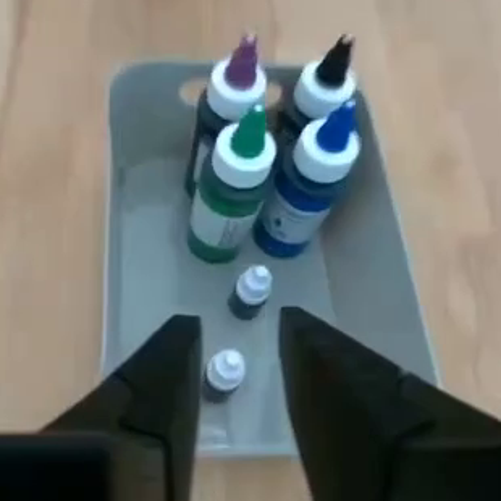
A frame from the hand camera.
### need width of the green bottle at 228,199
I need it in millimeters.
The span of the green bottle at 228,199 from edge to edge is 31 millimeters.

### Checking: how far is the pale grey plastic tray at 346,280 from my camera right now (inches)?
From the lens, the pale grey plastic tray at 346,280 is about 11.4 inches away.

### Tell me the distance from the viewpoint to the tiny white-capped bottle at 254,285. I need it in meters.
In camera coordinates, the tiny white-capped bottle at 254,285 has a depth of 0.273 meters.

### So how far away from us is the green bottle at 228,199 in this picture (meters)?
The distance between the lens and the green bottle at 228,199 is 0.248 meters.

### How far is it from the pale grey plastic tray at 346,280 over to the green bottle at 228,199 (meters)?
The pale grey plastic tray at 346,280 and the green bottle at 228,199 sit about 0.091 meters from each other.

